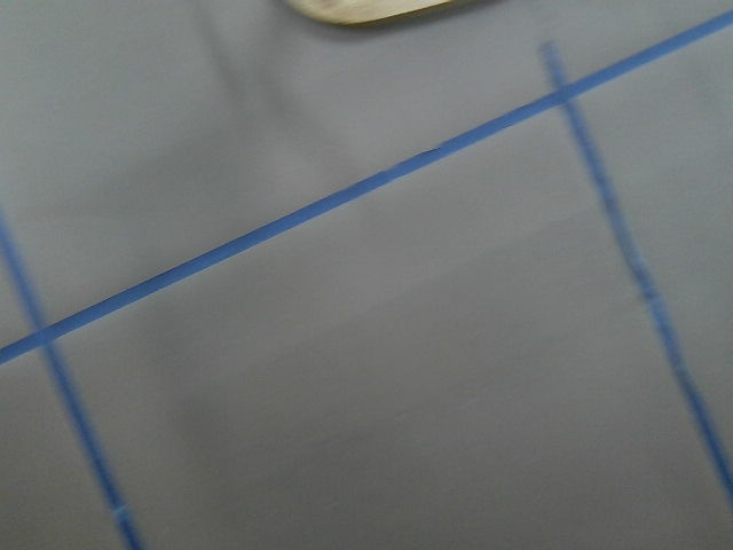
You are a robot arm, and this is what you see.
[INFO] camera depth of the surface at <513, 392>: 37.3cm
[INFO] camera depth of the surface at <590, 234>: 37.5cm
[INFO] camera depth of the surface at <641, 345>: 37.6cm
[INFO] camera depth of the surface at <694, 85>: 37.8cm
